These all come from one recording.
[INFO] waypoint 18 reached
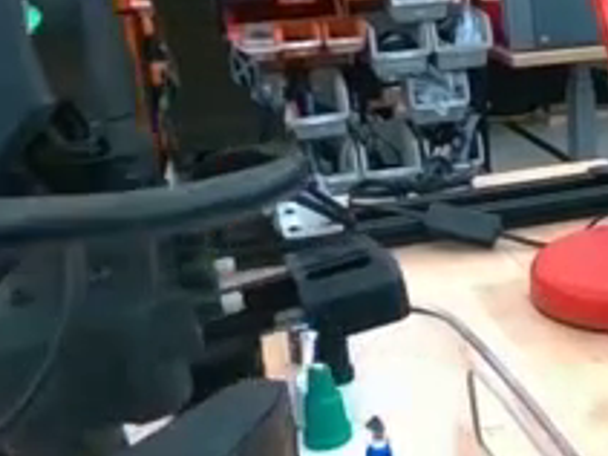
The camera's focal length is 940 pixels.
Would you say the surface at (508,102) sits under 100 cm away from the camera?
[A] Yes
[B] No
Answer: [B]
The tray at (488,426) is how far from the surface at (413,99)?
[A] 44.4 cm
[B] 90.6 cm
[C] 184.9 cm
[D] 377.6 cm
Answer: [C]
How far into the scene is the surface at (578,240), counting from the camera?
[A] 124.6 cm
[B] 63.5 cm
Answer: [B]
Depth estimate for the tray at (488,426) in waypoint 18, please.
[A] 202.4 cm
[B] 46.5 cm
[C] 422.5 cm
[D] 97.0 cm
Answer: [B]
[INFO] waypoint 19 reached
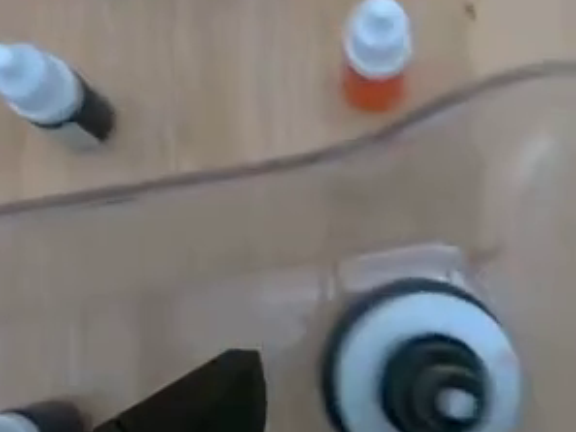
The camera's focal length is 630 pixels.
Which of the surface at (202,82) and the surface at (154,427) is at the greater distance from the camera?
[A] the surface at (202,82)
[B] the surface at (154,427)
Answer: [A]
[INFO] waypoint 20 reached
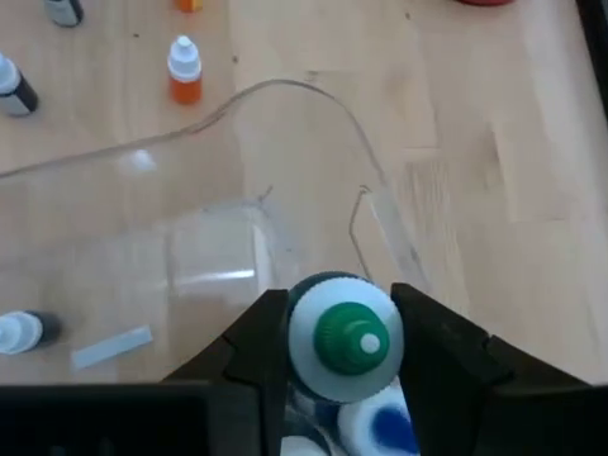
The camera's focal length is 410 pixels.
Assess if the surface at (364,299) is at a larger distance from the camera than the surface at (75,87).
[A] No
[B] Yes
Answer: [A]
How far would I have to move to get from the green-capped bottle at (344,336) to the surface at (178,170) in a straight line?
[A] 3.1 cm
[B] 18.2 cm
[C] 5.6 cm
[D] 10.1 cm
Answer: [B]
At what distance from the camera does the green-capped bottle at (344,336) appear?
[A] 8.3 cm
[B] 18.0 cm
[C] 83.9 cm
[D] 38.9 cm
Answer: [A]
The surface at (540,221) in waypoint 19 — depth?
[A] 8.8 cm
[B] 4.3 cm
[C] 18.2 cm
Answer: [C]
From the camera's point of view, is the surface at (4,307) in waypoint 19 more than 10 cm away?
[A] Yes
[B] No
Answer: [A]
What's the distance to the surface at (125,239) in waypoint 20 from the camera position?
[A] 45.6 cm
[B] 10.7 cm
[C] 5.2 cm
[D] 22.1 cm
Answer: [D]
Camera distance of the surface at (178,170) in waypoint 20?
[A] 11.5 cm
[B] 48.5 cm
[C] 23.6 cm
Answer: [C]
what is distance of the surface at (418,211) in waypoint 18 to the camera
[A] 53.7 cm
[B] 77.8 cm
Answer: [B]
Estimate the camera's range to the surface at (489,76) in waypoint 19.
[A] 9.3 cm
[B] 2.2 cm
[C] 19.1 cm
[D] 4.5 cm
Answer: [C]
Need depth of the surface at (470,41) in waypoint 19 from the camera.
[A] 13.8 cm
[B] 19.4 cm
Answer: [B]
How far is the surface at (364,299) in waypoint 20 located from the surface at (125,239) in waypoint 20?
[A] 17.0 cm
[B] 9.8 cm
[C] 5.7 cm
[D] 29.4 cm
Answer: [A]
